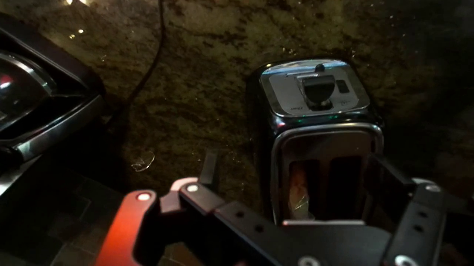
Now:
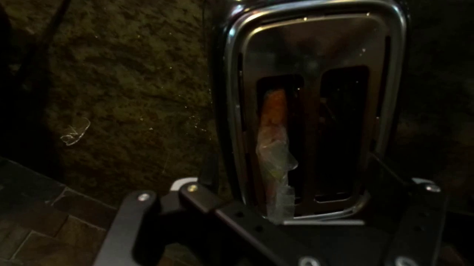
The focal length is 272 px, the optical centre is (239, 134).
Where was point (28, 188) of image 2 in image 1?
[106, 202]
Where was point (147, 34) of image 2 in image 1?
[202, 97]
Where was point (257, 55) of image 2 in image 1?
[291, 150]
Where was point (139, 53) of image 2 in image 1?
[195, 109]
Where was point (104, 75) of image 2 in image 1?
[168, 123]
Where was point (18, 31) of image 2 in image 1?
[110, 95]
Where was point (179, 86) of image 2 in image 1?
[222, 131]
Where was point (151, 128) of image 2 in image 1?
[199, 159]
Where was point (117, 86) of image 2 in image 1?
[177, 131]
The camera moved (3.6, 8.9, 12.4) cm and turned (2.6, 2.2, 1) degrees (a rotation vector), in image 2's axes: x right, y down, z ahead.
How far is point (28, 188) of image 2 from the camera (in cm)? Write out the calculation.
Same point in image 1: (106, 202)
Lens distortion: small
Without the rotation = (106, 202) rotated by (-2.6, -2.2, -1) degrees = (92, 219)
Disparity in x = 92 - 28 = 64 px
Pixels from centre = 92 - 239 = -147 px
Depth = (focal length * move right - pixels from centre * move ahead) / disparity = (272 * 3.6 - (-147) * 12.4) / 64 = (979.2 - (-1822.8)) / 64 = 2802 / 64 = 43.8 cm
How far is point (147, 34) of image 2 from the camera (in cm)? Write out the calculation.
Same point in image 1: (202, 97)
Lens distortion: small
Without the rotation = (202, 97) rotated by (-2.6, -2.2, -1) degrees = (191, 110)
Disparity in y = 110 - 34 = 76 px
Pixels from centre = 110 - 134 = -24 px
Depth = (focal length * move down - pixels from centre * move ahead) / disparity = (272 * 8.9 - (-24) * 12.4) / 76 = (2420.8 - (-297.6)) / 76 = 2718.4 / 76 = 35.8 cm
